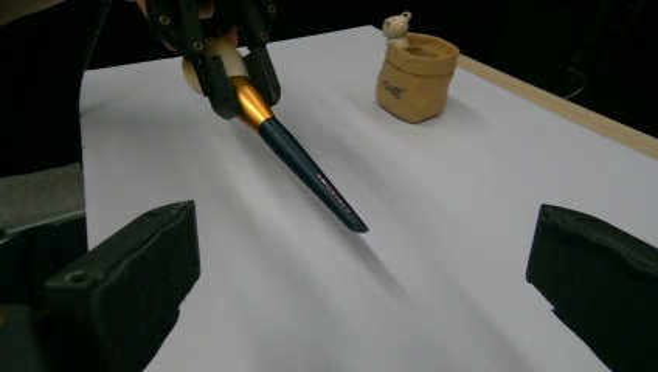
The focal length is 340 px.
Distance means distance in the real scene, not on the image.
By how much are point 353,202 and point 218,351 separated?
15.3 centimetres

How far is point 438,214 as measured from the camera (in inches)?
11.06

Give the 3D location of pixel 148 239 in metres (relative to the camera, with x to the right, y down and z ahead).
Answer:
(-0.036, 0.011, 0.068)

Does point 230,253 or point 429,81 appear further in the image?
point 429,81

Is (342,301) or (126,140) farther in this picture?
(126,140)

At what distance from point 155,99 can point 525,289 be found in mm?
445

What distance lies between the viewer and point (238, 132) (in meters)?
0.373

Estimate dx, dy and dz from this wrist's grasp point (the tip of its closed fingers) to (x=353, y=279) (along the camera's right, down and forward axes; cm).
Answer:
(0.8, 5.9, 12.2)

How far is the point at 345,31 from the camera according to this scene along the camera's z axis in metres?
0.631

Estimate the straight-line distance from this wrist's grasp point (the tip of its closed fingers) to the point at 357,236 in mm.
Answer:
155

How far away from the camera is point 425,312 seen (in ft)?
0.709

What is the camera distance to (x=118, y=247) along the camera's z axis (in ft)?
0.212

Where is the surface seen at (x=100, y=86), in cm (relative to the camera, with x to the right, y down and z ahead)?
(-31.2, -13.6, 45.7)

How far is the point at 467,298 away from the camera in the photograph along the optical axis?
224 mm

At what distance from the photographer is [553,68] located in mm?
1460

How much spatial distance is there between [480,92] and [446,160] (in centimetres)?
17.2

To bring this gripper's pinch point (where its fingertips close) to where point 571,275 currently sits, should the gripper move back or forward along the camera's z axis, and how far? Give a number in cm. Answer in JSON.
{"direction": "back", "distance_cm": 4.1}

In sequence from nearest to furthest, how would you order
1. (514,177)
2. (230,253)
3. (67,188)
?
1. (230,253)
2. (514,177)
3. (67,188)

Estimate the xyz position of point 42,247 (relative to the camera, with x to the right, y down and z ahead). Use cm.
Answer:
(-30.8, 6.6, 36.1)

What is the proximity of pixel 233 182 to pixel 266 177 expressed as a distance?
30 millimetres

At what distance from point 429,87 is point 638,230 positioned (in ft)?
0.720

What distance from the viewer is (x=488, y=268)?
241 millimetres

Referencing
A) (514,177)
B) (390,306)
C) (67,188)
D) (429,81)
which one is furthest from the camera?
(67,188)

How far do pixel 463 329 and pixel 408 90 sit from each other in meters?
0.248

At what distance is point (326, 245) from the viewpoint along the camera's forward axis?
25.6cm

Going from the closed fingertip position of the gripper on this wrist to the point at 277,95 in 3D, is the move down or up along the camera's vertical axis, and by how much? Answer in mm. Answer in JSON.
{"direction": "up", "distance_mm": 72}
